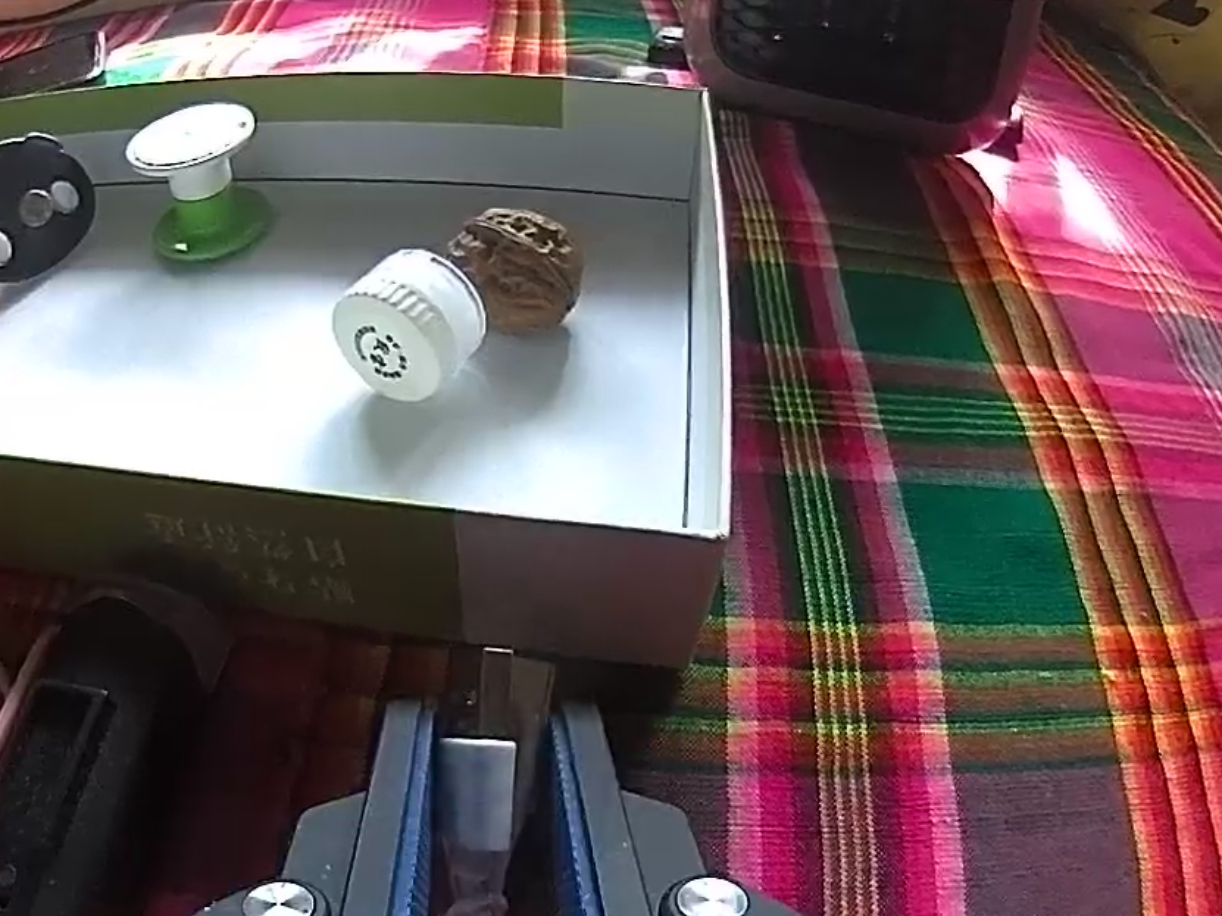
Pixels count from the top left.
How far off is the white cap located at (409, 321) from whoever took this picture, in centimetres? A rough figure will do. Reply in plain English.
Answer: Seen from the camera, the white cap located at (409, 321) lies at a depth of 17 cm.
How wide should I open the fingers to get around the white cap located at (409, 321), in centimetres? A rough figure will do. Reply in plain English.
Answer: The white cap located at (409, 321) has a width of 3 cm.
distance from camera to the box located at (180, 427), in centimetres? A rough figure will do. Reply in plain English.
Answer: The distance between the lens and the box located at (180, 427) is 19 cm.
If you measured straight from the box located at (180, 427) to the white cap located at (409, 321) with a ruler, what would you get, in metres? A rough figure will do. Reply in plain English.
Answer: From the box located at (180, 427) to the white cap located at (409, 321) it is 0.06 m.
